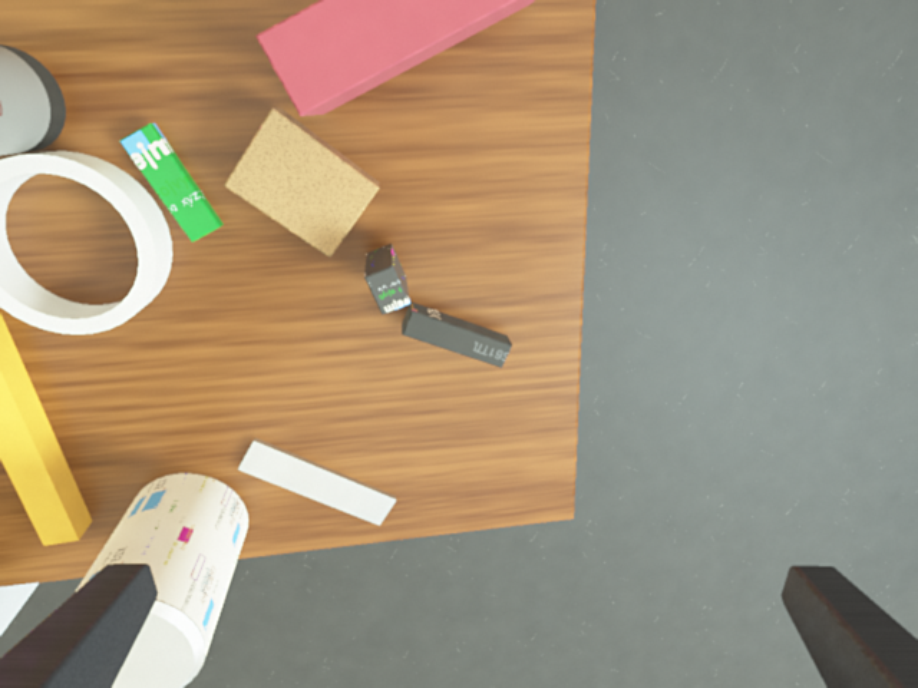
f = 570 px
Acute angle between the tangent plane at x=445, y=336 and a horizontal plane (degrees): 0
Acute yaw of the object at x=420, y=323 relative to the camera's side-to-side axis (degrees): 23
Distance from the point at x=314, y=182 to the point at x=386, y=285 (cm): 6.5
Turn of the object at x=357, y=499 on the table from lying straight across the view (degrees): 32
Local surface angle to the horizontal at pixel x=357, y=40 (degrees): 0
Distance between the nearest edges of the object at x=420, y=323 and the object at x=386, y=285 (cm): 1.5
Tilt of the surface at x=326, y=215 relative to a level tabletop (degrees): 0
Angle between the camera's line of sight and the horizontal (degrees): 67
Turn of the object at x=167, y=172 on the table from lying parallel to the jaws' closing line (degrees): 64
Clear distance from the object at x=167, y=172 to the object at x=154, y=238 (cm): 0.7
